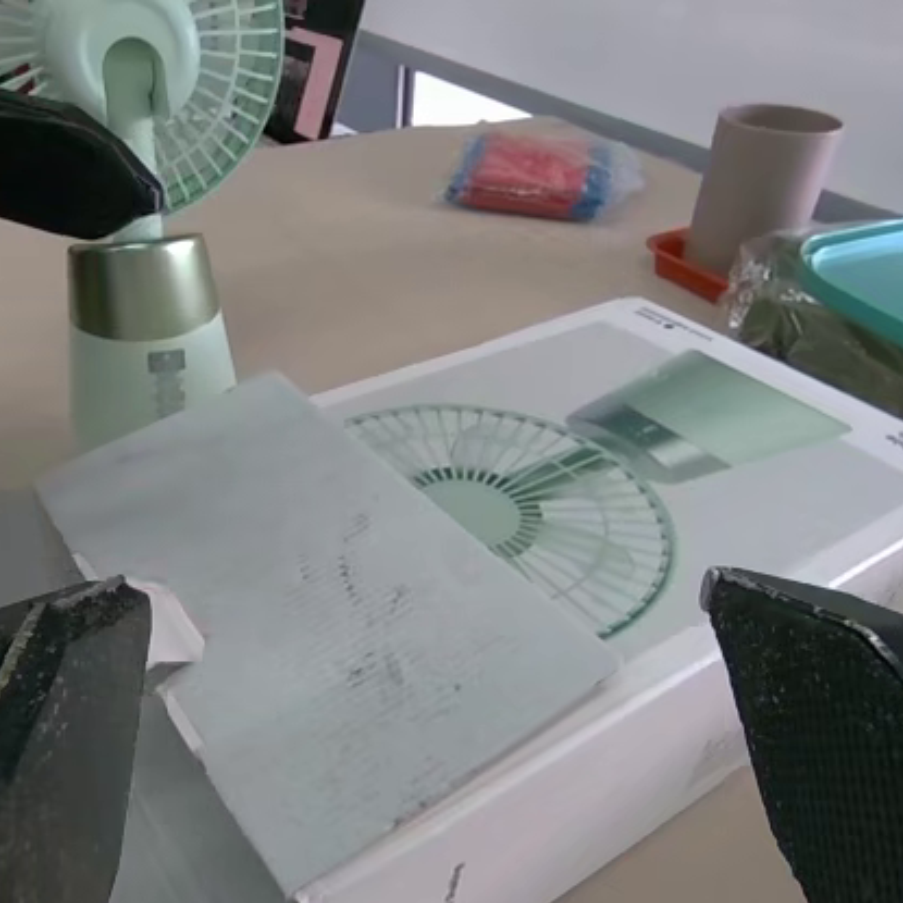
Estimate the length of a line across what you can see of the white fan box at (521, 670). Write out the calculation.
Actual size ≈ 17.5 cm
Edges: (452, 355), (569, 889)
Size in the image = √((569 − 452)² + (889 − 355)²) = 547 px
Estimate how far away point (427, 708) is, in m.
0.171
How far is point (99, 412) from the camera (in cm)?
36.3
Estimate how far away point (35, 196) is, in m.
0.204
